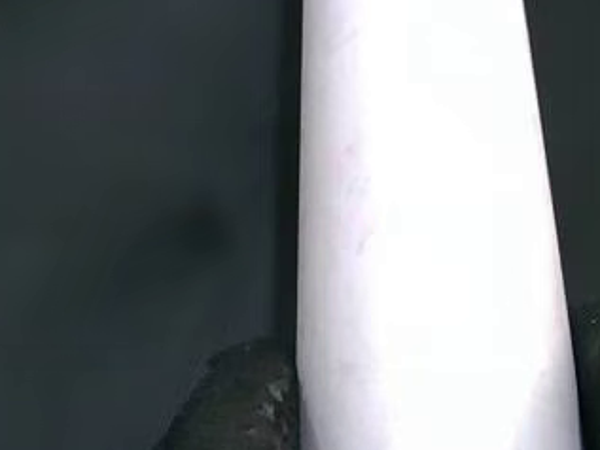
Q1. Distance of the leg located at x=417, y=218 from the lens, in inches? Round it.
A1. About 4 in.

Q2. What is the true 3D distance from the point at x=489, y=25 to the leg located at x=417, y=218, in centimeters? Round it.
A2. My estimate is 4 cm.

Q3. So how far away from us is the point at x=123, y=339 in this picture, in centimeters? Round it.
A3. I'd estimate 11 cm.

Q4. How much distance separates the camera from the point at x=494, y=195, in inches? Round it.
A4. Its depth is about 4 in.

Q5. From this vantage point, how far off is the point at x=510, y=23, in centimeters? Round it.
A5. Estimated at 12 cm.

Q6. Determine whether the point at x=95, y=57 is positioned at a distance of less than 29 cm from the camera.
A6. yes

